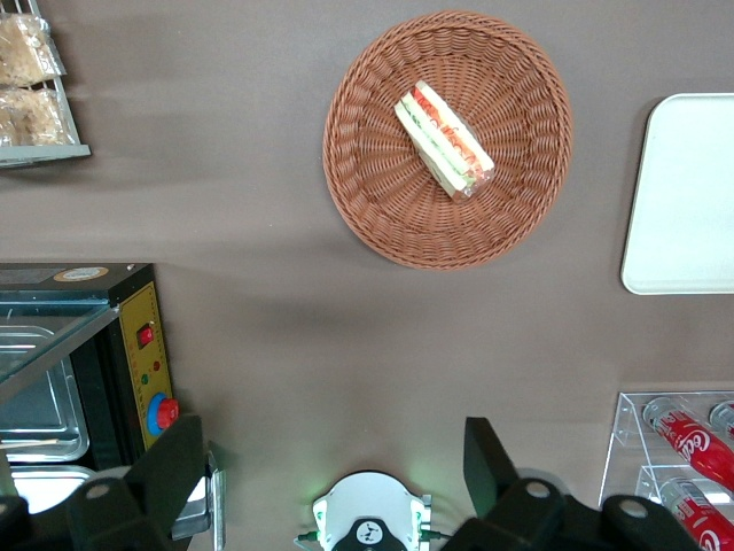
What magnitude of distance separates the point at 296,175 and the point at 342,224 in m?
0.089

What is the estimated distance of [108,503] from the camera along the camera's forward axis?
0.326ft

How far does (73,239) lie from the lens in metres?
0.613

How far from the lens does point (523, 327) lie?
2.159ft

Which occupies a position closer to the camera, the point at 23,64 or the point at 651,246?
the point at 23,64

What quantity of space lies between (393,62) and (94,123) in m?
0.387

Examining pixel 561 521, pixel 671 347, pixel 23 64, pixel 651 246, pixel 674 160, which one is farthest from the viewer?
pixel 671 347

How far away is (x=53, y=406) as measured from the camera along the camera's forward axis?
0.567 m

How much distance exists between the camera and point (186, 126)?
567 mm

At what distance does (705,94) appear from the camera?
55.3 cm

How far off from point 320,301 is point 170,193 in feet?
0.820

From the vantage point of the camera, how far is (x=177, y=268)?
2.056 feet

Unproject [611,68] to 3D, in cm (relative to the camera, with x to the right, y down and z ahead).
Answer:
(29.9, -26.4, 54.7)

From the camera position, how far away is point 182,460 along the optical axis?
0.132 m

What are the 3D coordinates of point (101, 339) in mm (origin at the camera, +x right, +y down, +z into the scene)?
(-312, 67, 513)

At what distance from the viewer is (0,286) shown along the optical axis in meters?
0.530

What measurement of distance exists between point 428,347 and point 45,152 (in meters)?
0.545

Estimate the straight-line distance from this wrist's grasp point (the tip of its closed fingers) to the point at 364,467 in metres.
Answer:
0.635

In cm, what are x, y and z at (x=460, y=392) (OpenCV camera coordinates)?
(14.1, 17.2, 69.3)

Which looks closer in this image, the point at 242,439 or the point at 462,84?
the point at 462,84

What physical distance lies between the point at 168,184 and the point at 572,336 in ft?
2.017

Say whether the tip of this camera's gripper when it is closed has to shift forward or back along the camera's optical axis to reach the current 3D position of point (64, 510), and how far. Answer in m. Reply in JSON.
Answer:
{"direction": "back", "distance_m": 0.063}

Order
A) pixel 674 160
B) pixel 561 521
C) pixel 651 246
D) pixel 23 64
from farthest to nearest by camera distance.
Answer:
1. pixel 651 246
2. pixel 674 160
3. pixel 23 64
4. pixel 561 521

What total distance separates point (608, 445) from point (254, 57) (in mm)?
783

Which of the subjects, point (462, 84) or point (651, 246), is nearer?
point (462, 84)

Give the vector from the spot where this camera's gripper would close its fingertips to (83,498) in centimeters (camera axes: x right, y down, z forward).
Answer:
(-5.3, -0.3, -6.3)

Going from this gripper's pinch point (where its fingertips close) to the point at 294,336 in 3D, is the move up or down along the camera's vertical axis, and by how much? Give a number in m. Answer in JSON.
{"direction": "down", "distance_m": 0.030}
